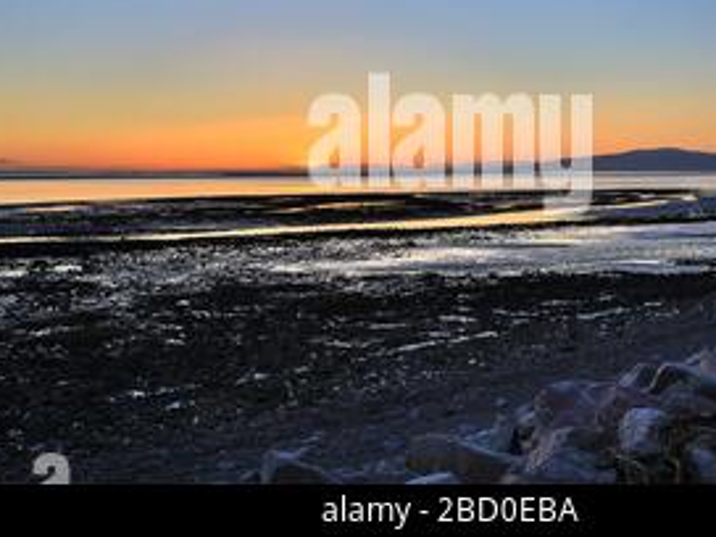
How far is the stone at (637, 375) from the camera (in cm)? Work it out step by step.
Edges: (618, 380), (653, 378)
Physical span ≈ 28.1 cm
Span in pixels = √((653 - 618)² + (380 - 378)²) = 35 px
Focal length ≈ 990 px
Distance from the camera = focal length × physical span / span in pixels = 990 × 28.1 / 35 = 794.8 cm
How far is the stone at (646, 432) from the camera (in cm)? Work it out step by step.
Edges: (617, 426), (667, 426)
Physical span ≈ 27.1 cm
Span in pixels = 667 - 617 = 50 px
Distance from the camera = focal length × physical span / span in pixels = 990 × 27.1 / 50 = 536.6 cm
